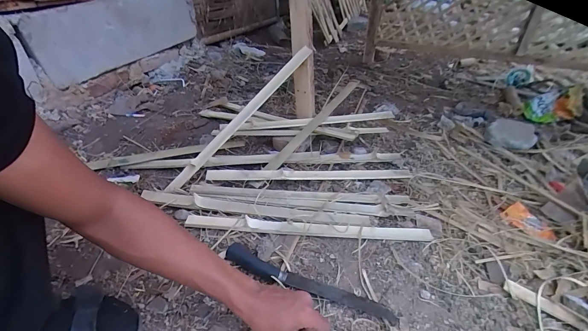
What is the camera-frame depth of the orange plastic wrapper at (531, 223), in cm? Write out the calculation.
Opposite edges: (512, 204), (555, 240)
Real size parallel to the image plane ≈ 11.9 cm
Size in pixels = √((555 − 512)² + (240 − 204)²) = 56 px
Focal length ≈ 290 px
Distance from the camera = focal length × real size / size in pixels = 290 × 11.9 / 56 = 61.6 cm
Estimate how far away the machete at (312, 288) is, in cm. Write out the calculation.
Opposite edges: (226, 249), (398, 323)
Real size parallel to the image plane ≈ 31.5 cm
Size in pixels = √((398 − 226)² + (323 − 249)²) = 187 px
Distance from the camera = focal length × real size / size in pixels = 290 × 31.5 / 187 = 48.9 cm
